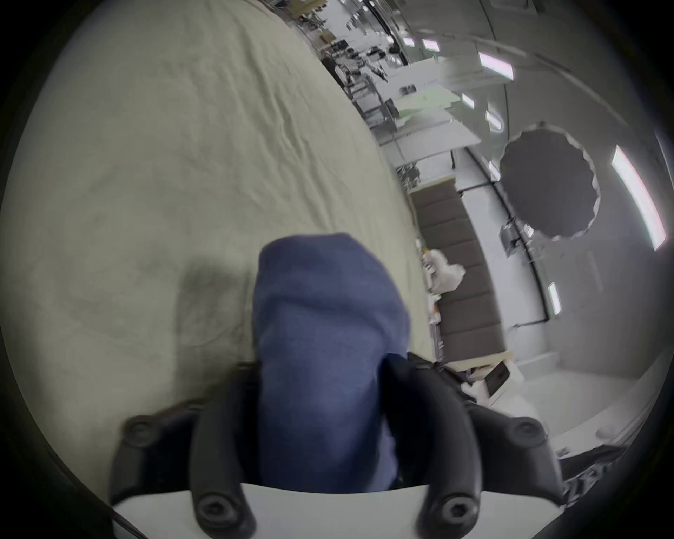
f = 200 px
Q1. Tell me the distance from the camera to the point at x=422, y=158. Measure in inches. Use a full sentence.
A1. The point at x=422, y=158 appears at a camera distance of 93.3 inches.

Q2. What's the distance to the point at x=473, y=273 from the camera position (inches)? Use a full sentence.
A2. From the viewpoint of this photo, the point at x=473, y=273 is 35.8 inches away.

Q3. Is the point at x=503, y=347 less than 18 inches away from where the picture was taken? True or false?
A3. False

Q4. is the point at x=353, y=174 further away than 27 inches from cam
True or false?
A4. False

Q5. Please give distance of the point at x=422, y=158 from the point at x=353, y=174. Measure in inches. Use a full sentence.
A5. The distance from the point at x=422, y=158 to the point at x=353, y=174 is 109.1 inches.

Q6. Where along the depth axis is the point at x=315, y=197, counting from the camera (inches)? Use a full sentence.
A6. The distance between the lens and the point at x=315, y=197 is 6.8 inches.

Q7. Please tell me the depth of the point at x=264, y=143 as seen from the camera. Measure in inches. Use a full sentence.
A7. Measured from the camera, the point at x=264, y=143 is 4.9 inches away.

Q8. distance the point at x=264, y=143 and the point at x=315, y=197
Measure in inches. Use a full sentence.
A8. The estimated distance from the point at x=315, y=197 to the point at x=264, y=143 is 2.6 inches.

